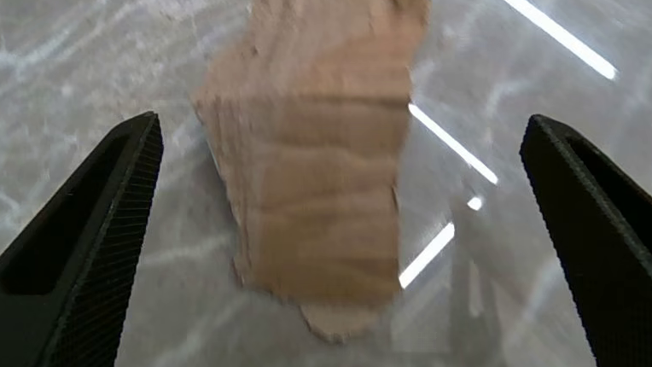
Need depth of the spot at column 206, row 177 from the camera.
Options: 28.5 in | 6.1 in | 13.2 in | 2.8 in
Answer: 6.1 in
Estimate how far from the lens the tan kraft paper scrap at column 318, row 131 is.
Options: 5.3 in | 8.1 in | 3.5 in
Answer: 5.3 in
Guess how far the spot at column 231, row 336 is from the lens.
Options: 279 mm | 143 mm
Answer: 143 mm
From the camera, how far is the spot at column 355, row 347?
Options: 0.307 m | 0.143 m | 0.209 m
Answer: 0.143 m
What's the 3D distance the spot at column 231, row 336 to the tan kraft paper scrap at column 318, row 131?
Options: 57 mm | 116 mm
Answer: 57 mm
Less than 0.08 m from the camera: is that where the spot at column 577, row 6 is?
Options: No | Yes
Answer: No
